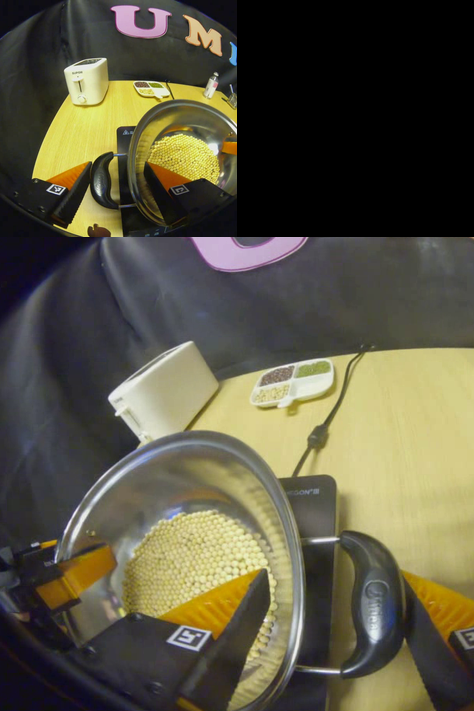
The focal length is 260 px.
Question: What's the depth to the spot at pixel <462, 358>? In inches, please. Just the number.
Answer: 11.5

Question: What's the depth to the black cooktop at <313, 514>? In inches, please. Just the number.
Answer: 7.4

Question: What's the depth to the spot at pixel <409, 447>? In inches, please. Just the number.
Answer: 9.4

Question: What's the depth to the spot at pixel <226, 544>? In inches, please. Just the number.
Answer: 8.7

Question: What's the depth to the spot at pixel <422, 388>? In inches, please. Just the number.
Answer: 11.4

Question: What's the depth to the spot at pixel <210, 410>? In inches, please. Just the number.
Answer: 20.4

